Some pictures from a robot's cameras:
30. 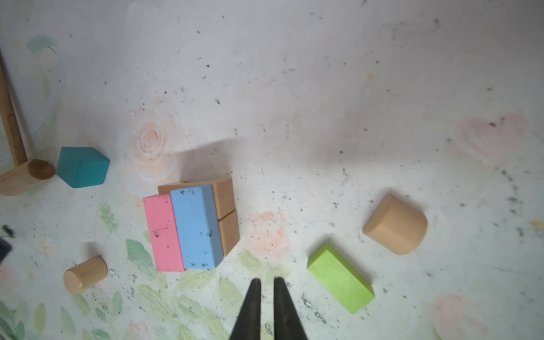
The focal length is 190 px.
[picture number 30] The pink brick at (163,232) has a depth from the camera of 6.1 inches.
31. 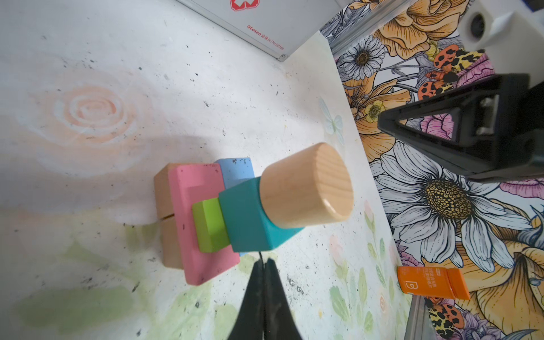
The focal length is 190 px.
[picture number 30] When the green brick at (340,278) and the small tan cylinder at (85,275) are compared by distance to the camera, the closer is the green brick.
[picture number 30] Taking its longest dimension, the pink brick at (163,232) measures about 2.4 inches.
